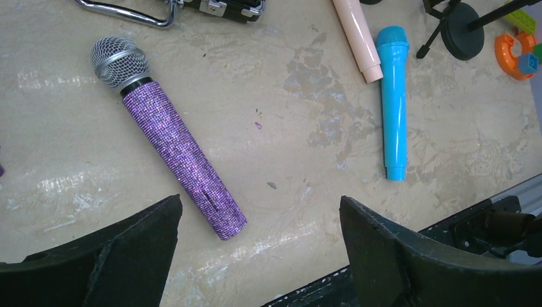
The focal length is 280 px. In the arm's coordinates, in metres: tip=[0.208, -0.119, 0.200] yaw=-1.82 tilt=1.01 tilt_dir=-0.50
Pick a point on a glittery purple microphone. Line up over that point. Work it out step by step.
Glittery purple microphone: pixel (119, 61)
Going straight down, the gripper lands at: (212, 195)
Offset right in the picture ≈ -0.093 m
Offset up in the picture ≈ 0.125 m
Picture right, in the arm's axes = (cos(yaw), sin(yaw)) = (cos(-1.82), sin(-1.82)) = (-0.247, -0.969)
Picture up, in the arm's axes = (-sin(yaw), cos(yaw)) = (0.969, -0.247)
Move = offset right × picture right + offset up × picture up = -0.093 × (-0.247, -0.969) + 0.125 × (0.969, -0.247) = (0.144, 0.059) m
Target = tip + move = (0.208, -0.119) + (0.144, 0.059) = (0.352, -0.060) m
Length of the move = √(0.144² + 0.059²) = 0.156 m
Already lined up (within 0.02 m)? 0.156 ≥ 0.02, so no
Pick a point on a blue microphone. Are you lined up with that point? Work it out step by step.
Blue microphone: pixel (392, 43)
Going straight down, the gripper lands at: (212, 195)
Offset right in the picture ≈ 0.254 m
Offset up in the picture ≈ 0.221 m
Picture right, in the arm's axes = (cos(yaw), sin(yaw)) = (cos(-1.82), sin(-1.82)) = (-0.247, -0.969)
Picture up, in the arm's axes = (-sin(yaw), cos(yaw)) = (0.969, -0.247)
Move = offset right × picture right + offset up × picture up = 0.254 × (-0.247, -0.969) + 0.221 × (0.969, -0.247) = (0.151, -0.301) m
Target = tip + move = (0.208, -0.119) + (0.151, -0.301) = (0.359, -0.420) m
Length of the move = √(0.151² + (-0.301)²) = 0.337 m
Lined up (within 0.02 m)? 0.337 ≥ 0.02, so no
